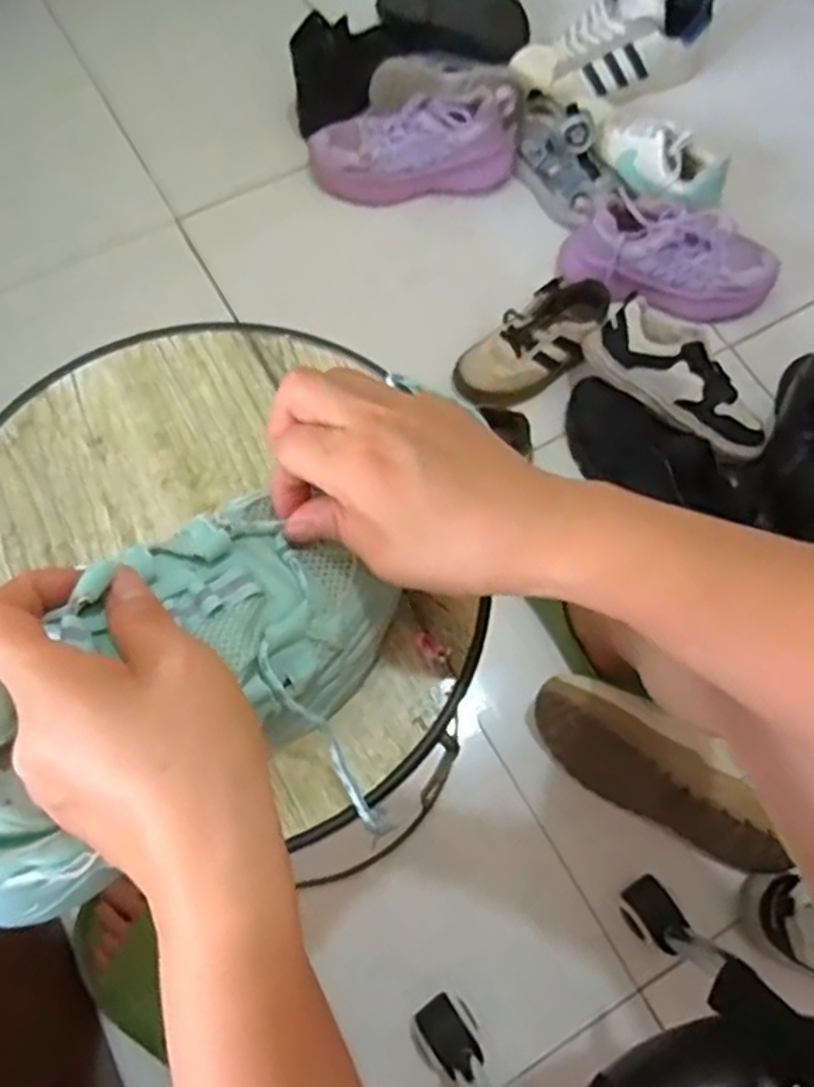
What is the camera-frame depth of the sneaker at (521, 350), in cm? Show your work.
Edge pixels: (461, 395), (606, 287)
Actual span across the line of sight: about 20.8 cm
Span in the image = sqrt((606 - 461)^2 + (395 - 287)^2) = 181 px
Focal length: about 780 px
Distance from the camera = focal length * actual span / span in the image = 780 * 20.8 / 181 = 89.6 cm
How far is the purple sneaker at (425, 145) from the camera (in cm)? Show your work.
Edge pixels: (310, 164), (517, 136)
Actual span across the line of sight: about 25.9 cm
Span in the image = sqrt((517 - 310)^2 + (164 - 136)^2) = 209 px
Distance from the camera = focal length * actual span / span in the image = 780 * 25.9 / 209 = 96.7 cm
